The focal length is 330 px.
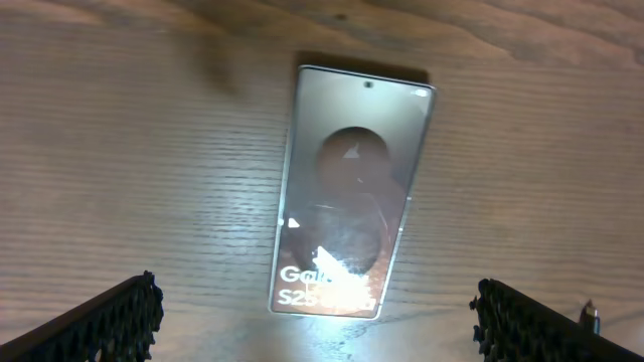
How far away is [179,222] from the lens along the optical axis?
20.6 centimetres

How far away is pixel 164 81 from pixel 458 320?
0.266m

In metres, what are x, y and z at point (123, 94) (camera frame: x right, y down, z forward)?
(-0.111, -0.048, 0.178)

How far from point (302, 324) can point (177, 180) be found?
5.39 inches

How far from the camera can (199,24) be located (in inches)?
6.74

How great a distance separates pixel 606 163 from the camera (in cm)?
22.4

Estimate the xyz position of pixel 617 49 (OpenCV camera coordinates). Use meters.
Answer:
(0.179, -0.081, 0.198)

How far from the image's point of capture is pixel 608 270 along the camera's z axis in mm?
256

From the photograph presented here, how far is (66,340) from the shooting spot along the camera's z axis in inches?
2.47

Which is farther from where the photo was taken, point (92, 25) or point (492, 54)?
point (492, 54)

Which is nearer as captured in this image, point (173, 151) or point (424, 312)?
point (173, 151)

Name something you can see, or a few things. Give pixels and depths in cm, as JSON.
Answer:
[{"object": "phone", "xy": [351, 191], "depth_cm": 20.1}]

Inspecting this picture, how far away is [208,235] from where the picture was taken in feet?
0.693

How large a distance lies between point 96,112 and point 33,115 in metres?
0.033

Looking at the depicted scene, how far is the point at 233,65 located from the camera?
180mm

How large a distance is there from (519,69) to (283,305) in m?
0.215

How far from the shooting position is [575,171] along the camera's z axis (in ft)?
0.734

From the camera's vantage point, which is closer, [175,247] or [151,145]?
[151,145]
